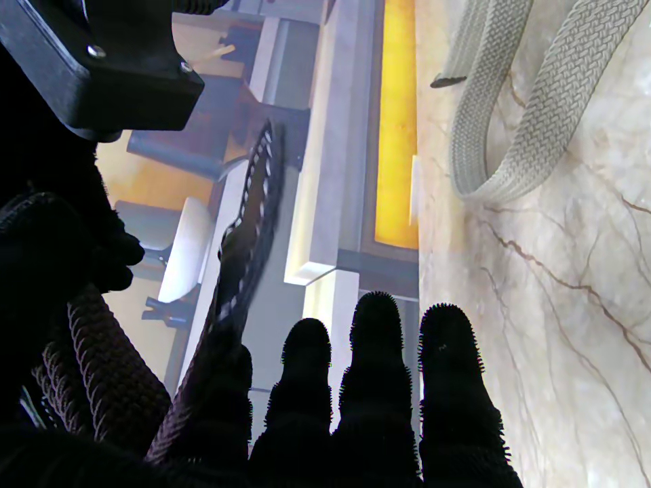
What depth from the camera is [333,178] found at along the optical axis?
545 millimetres

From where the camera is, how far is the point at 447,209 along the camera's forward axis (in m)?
0.441

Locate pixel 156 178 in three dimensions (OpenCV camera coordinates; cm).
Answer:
(-23.2, -9.0, 49.2)

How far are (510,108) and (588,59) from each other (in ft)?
0.349

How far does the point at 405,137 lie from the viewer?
0.600 m

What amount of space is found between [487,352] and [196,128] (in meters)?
0.471

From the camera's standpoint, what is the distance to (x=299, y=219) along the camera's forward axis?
50.8 cm

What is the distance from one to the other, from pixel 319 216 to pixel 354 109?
203 millimetres

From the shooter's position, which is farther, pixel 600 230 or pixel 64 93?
pixel 600 230

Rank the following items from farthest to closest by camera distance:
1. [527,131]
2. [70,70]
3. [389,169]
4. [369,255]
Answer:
[389,169], [369,255], [527,131], [70,70]

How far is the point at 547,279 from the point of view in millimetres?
253

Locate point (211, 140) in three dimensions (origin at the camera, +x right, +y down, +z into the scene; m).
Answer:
(-0.167, -0.151, 0.533)

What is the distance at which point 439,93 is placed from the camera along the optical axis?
0.517m

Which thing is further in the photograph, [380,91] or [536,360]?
[380,91]

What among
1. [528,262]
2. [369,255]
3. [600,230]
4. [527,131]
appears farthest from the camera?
[369,255]

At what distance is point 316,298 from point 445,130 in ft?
0.861

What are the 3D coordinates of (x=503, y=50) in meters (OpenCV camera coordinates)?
(0.145, -0.159, 0.326)

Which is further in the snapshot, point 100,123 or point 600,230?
point 600,230

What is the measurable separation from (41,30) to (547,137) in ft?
0.855

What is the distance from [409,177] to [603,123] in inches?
13.96

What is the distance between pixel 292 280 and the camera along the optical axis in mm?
472

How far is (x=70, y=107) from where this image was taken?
9.2 centimetres

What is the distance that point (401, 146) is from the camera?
0.592m
